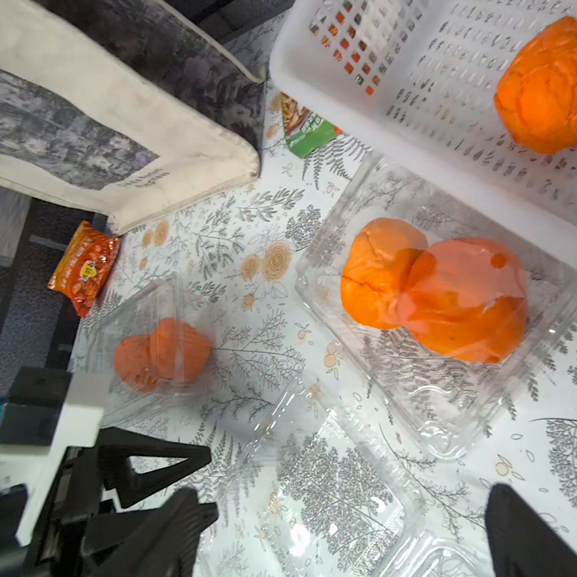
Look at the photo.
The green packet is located 15.0 inches from the end effector's fingertips.
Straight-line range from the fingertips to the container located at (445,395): 7.5 inches.
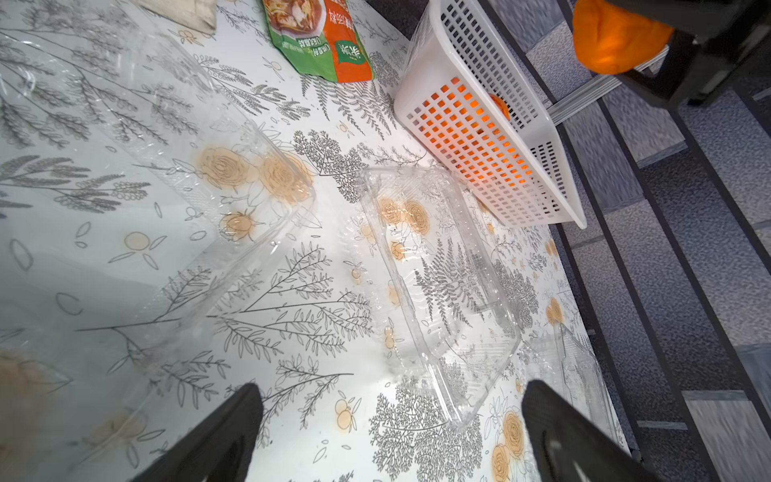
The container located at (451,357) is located 7.3 inches from the end effector's fingertips.
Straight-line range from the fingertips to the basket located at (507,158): 12.2 inches.
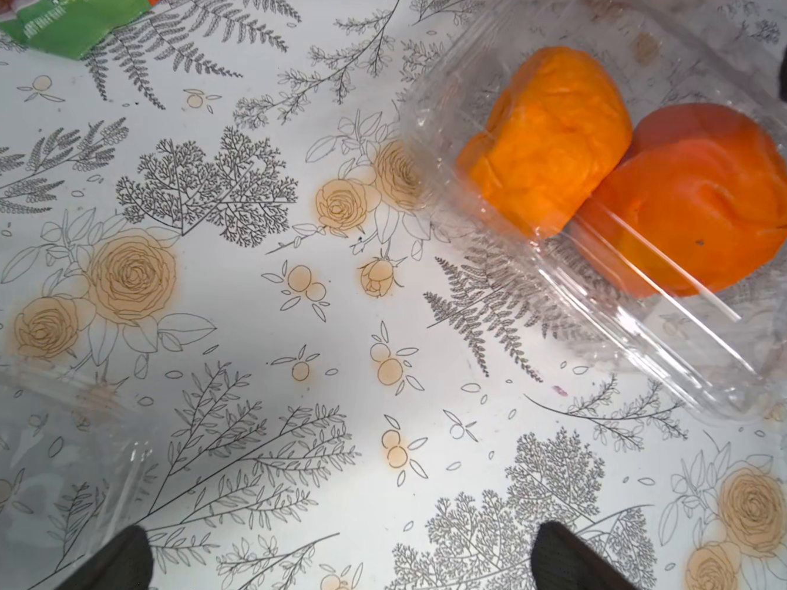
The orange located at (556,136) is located 6.2 inches from the end effector's fingertips.
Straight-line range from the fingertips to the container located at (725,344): 9.7 inches.
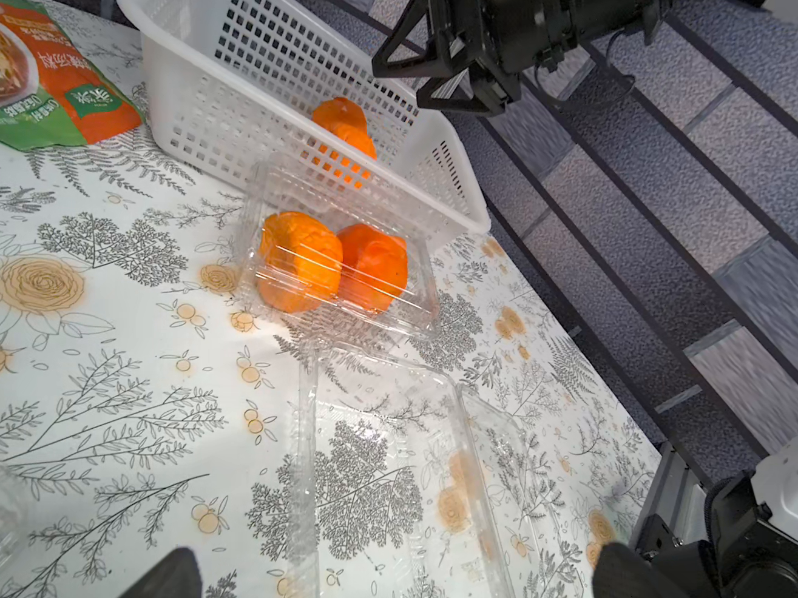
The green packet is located 15.8 inches from the end effector's fingertips.
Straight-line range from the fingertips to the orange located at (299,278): 9.0 inches.
